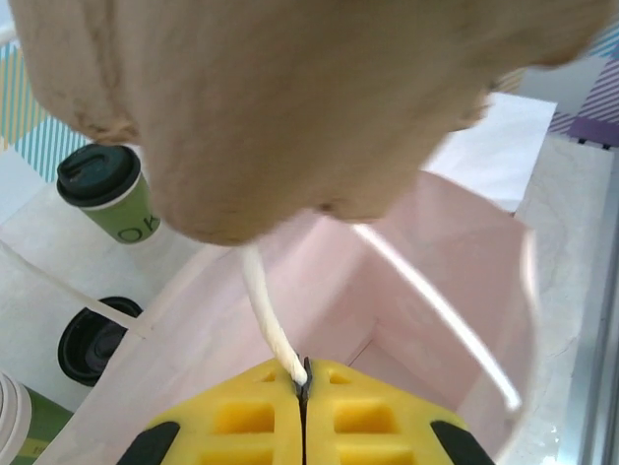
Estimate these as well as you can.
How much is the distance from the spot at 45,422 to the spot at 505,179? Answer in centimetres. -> 49.7 cm
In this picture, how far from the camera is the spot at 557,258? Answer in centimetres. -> 42.5 cm
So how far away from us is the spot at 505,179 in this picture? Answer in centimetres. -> 43.2 cm
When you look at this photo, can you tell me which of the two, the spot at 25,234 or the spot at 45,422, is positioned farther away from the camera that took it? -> The spot at 25,234
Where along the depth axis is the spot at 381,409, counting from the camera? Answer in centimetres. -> 7.1 cm
